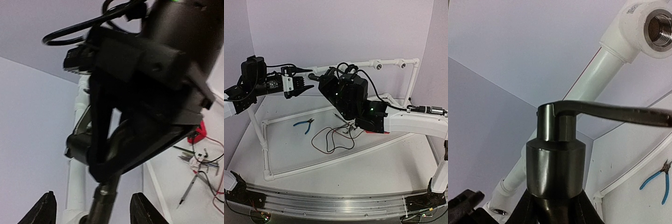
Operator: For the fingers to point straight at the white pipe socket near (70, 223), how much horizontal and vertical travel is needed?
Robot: Left by 2.4 cm / down by 7.3 cm.
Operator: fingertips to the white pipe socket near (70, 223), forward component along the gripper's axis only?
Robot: 2.3 cm.
